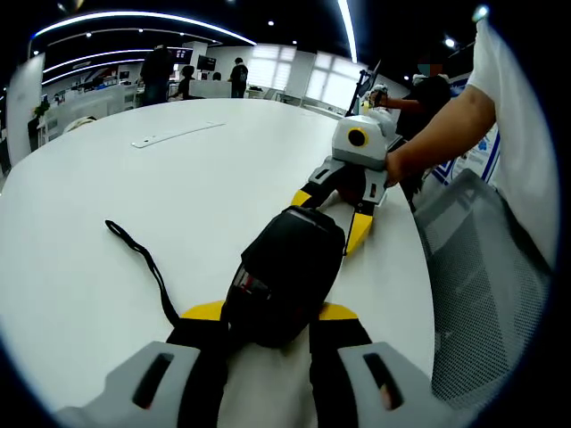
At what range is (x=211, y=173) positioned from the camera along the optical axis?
271 millimetres

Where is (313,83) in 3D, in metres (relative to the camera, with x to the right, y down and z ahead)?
(1.055, -3.954, 4.384)

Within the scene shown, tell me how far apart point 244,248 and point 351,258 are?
122mm

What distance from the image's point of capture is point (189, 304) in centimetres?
12.1

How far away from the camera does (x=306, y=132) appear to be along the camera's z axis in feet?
2.218

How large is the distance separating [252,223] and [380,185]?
170 mm

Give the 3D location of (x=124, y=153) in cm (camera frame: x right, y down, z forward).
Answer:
(-30.5, -12.9, 26.5)

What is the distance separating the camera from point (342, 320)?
0.084 metres

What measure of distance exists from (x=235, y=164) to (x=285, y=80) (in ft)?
19.325

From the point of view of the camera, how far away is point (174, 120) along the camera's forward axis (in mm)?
474

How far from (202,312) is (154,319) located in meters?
0.055

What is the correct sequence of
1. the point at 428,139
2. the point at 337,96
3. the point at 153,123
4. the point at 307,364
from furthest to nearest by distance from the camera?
the point at 337,96, the point at 153,123, the point at 428,139, the point at 307,364

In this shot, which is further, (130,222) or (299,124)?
(299,124)

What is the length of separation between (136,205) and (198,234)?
9.6cm

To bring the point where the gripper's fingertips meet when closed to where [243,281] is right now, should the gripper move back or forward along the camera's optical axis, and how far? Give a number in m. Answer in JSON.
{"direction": "back", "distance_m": 0.039}

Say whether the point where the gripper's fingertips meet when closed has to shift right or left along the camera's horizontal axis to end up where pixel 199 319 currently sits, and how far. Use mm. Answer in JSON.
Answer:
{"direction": "left", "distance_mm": 45}

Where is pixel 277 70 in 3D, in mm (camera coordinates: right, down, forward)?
(-16, -4545, 4469)

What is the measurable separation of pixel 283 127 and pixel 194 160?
44.9 centimetres

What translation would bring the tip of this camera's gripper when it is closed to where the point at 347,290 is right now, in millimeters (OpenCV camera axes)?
(66, 13, 52)

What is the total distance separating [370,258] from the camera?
0.211 m

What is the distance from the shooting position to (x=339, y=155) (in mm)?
243

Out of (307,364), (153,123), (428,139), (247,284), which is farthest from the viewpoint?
(153,123)

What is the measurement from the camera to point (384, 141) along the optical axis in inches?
7.79

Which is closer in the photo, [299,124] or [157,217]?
[157,217]

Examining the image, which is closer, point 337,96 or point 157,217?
point 157,217

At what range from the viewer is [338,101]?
14.384 ft

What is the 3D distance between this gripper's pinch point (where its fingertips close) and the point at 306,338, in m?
0.040
